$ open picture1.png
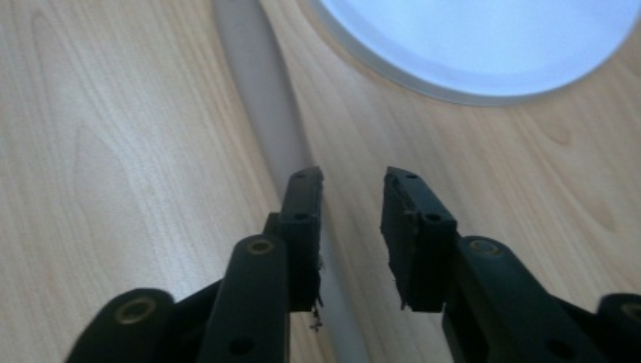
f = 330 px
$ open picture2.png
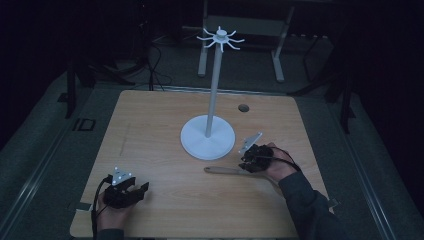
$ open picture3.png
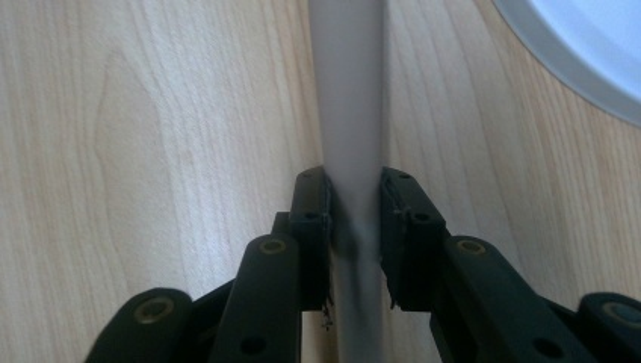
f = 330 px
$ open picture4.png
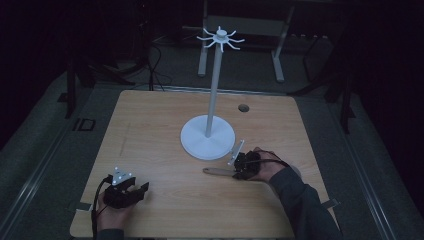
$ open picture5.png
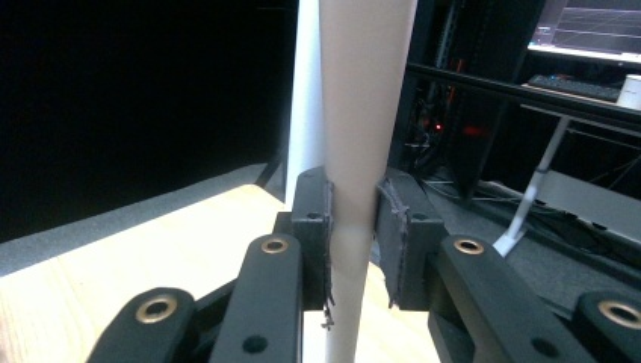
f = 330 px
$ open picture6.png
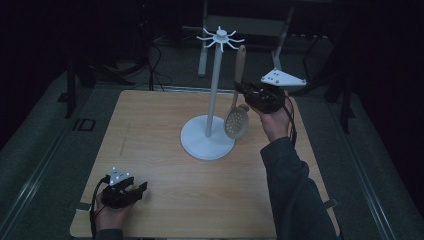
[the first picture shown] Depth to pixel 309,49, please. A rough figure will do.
Looks like 6 inches.
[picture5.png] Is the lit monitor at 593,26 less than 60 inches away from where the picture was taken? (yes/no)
Yes
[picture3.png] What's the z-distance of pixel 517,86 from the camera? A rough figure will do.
4 inches.
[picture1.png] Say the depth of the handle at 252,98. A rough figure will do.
The handle at 252,98 sits about 6 inches away.
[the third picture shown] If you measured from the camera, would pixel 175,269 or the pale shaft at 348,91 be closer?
The closer one is the pale shaft at 348,91.
